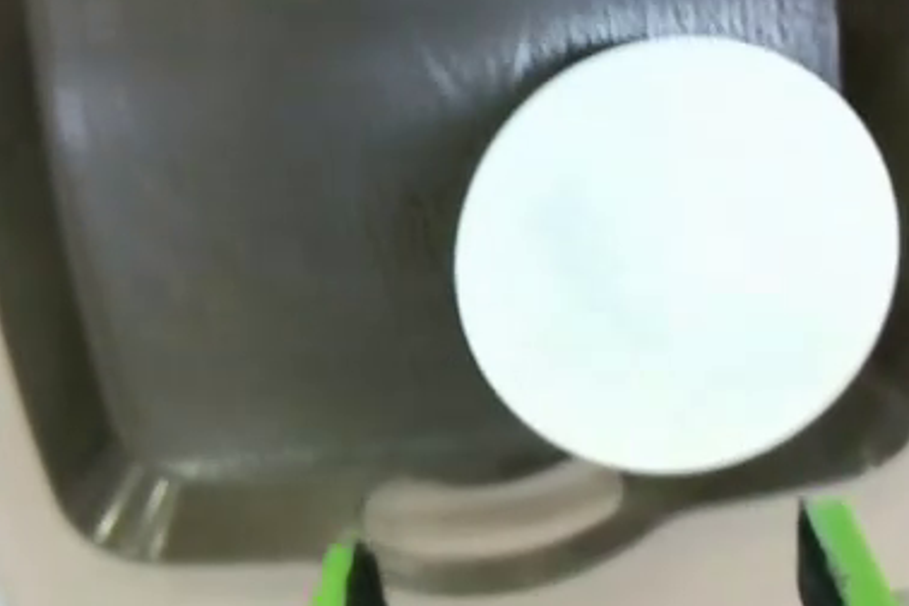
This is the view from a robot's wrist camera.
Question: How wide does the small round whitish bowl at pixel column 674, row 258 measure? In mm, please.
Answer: Something like 113 millimetres.

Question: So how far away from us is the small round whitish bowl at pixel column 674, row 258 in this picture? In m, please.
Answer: About 0.213 metres from the camera.

